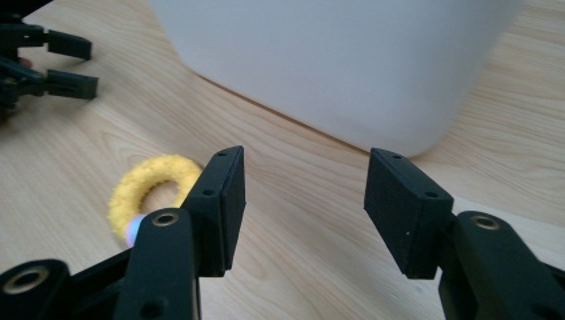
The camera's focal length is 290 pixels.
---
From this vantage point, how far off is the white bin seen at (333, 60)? Approximately 149 mm.
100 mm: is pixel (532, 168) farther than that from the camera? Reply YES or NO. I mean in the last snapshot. YES.
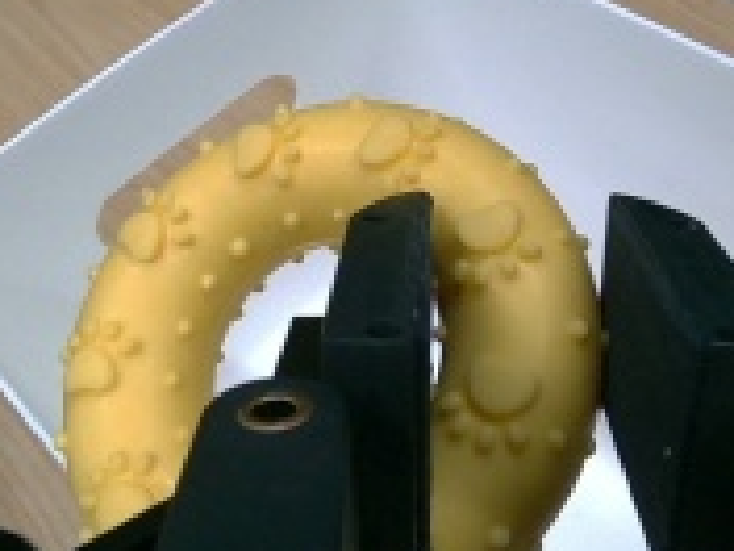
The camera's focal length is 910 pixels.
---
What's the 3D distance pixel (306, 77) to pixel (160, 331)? Approximately 211 mm.
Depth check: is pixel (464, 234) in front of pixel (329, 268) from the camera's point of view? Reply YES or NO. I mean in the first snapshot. YES.
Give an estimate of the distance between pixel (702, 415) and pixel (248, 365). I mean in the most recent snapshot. Approximately 300 mm.
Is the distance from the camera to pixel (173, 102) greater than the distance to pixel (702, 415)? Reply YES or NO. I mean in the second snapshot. YES.
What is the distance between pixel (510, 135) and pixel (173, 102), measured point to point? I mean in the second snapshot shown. Approximately 116 mm.
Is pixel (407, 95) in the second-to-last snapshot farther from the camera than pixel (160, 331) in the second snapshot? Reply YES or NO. YES.
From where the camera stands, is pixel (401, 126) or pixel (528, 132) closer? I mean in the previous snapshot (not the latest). Pixel (401, 126).
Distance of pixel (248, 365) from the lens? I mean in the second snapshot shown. Approximately 364 mm.
